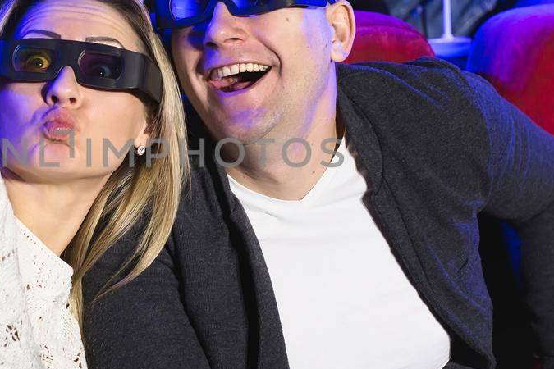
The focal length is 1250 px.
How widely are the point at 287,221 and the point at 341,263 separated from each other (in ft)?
0.24

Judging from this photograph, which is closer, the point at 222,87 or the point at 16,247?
the point at 16,247

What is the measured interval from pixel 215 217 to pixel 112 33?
0.73 ft

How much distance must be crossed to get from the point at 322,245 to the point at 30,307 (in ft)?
1.14

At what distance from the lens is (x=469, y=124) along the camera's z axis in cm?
143

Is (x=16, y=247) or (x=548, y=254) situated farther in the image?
(x=548, y=254)

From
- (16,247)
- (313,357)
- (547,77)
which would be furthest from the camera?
(547,77)

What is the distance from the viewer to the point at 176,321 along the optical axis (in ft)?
4.15

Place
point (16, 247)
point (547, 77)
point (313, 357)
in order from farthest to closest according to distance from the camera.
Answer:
1. point (547, 77)
2. point (313, 357)
3. point (16, 247)

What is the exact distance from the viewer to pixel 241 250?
1.31m

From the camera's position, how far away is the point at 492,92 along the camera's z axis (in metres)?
1.51

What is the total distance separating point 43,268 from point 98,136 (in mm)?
142

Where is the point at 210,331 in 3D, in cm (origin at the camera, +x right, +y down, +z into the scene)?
(-7, 15, 128)

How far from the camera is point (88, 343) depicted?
1.23 m

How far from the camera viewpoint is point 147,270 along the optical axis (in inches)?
49.9

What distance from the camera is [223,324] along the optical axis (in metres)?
1.28

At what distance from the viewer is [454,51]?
195 cm

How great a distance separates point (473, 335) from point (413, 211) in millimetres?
149

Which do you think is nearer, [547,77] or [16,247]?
[16,247]

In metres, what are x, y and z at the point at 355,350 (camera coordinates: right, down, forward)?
(0.08, 0.18, 1.34)

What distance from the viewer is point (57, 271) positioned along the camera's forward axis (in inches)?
47.6

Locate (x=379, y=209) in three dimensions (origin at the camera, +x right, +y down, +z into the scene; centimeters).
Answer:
(11, 3, 138)

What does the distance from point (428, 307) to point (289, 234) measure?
6.8 inches
